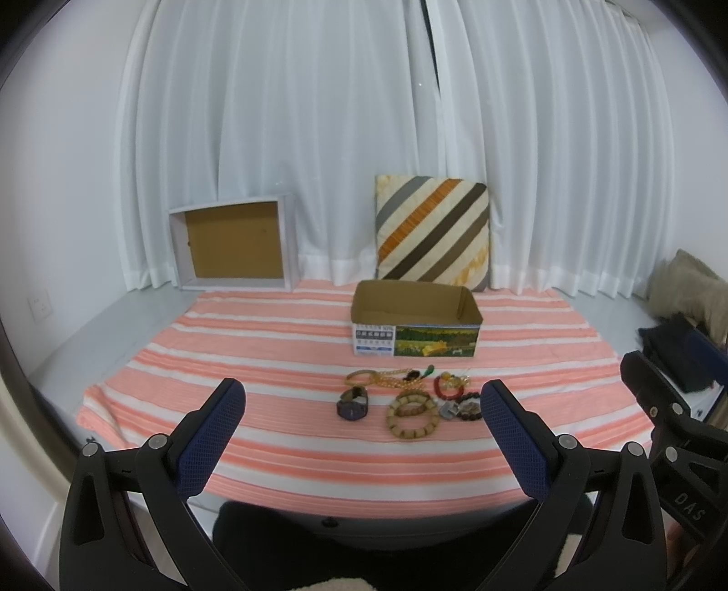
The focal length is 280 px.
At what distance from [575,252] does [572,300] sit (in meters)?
0.189

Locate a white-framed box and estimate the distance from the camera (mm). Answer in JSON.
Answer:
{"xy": [235, 243], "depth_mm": 934}

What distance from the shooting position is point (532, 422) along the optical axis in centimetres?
7.2

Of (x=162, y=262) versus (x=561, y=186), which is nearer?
(x=561, y=186)

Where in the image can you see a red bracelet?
(448, 384)

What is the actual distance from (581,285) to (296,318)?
111.5cm

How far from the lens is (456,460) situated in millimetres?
353

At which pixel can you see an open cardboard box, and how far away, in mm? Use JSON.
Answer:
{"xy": [417, 314], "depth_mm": 763}

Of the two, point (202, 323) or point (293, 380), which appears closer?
point (293, 380)

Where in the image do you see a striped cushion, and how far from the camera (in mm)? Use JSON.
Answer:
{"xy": [432, 232], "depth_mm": 845}

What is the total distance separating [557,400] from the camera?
1.436ft

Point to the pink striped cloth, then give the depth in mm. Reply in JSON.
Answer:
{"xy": [273, 359], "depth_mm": 581}

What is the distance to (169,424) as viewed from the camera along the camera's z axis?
379mm

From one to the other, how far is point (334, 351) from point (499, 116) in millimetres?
883

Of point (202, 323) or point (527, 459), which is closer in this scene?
point (527, 459)

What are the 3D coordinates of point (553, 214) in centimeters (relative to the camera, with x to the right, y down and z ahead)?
(68.3, -30.9, 79.7)

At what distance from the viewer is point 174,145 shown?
2.429ft

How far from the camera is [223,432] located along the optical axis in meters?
0.084

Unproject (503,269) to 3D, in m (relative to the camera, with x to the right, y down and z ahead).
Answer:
(0.502, -0.111, 0.904)

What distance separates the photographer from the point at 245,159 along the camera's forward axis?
0.814m

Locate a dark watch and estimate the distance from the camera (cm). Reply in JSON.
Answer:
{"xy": [354, 403], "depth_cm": 42.7}

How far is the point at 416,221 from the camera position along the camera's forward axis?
84.4cm

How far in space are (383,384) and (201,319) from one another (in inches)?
22.02
